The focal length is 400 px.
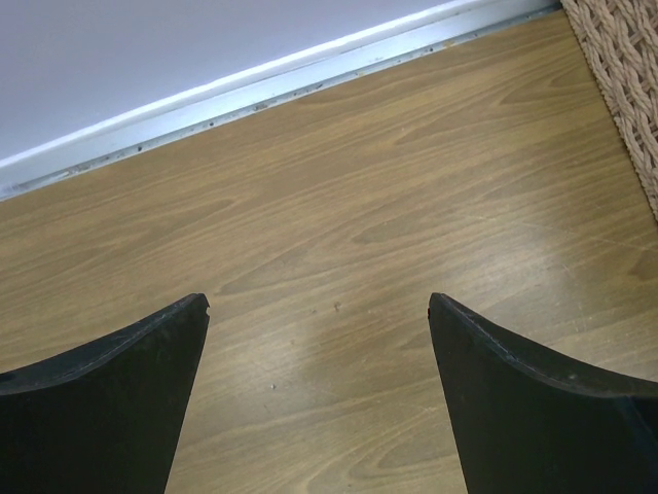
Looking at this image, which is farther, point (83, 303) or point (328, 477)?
point (83, 303)

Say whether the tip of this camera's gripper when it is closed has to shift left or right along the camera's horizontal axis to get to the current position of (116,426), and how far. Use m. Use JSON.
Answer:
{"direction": "left", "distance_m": 0.042}

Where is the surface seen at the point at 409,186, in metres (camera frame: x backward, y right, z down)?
(-0.338, 0.065, -0.055)

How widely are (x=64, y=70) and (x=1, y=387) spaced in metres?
0.33

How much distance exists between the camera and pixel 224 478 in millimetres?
310

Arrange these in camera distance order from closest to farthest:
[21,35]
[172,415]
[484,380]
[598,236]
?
1. [484,380]
2. [172,415]
3. [21,35]
4. [598,236]

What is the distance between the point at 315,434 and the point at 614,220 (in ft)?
0.96

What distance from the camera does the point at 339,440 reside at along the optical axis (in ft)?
1.01

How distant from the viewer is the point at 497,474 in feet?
0.29

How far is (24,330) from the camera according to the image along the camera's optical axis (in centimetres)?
34.1

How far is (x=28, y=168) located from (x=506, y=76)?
0.45m

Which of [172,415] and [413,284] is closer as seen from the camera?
[172,415]

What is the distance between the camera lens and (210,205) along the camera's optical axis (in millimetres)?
348

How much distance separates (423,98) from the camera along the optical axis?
35.0 cm

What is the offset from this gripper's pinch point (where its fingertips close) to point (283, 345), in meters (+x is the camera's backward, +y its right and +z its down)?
(-0.174, -0.033, 0.056)

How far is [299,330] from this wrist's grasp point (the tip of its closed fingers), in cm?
18.2

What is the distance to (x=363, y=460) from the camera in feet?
1.00

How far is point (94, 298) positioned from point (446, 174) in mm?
317

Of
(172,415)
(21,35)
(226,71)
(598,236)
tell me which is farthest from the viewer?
(226,71)

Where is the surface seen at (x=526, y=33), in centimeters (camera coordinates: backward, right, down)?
(-35.4, 17.4, -19.4)

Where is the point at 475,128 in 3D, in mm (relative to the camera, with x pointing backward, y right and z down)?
(-343, 123, -106)

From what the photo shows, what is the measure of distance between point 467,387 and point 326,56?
34.1cm

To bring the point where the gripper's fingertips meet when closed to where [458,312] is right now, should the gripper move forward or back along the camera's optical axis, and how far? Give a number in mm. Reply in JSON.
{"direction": "back", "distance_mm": 31}

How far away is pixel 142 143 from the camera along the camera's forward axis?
0.37m

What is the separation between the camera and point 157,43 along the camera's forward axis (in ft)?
1.03

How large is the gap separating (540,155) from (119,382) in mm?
348

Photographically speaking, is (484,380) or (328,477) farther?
(328,477)
